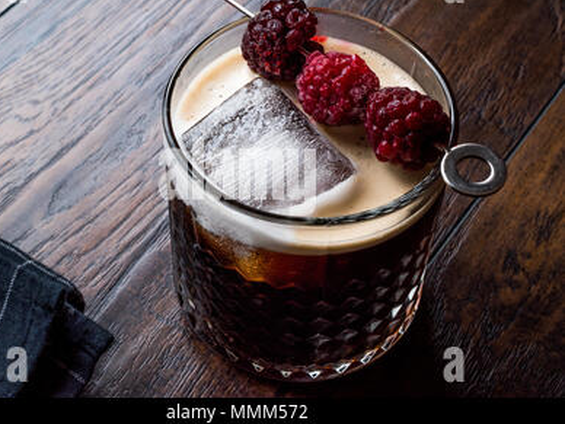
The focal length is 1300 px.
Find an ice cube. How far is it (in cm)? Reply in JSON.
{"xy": [265, 150], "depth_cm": 38.9}
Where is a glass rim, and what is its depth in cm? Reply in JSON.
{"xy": [307, 220], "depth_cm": 36.1}
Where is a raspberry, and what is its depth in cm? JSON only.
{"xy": [335, 88], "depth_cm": 38.9}
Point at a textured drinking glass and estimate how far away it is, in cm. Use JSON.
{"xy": [321, 268], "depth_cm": 38.5}
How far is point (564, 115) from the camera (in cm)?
48.6
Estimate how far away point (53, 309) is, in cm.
41.7
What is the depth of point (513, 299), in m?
0.444
